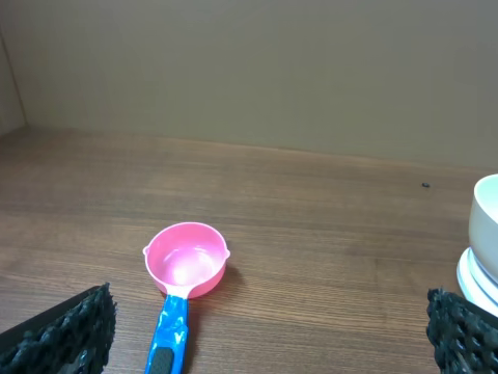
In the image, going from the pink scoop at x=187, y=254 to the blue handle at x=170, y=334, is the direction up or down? down
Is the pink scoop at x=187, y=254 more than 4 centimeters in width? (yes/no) yes
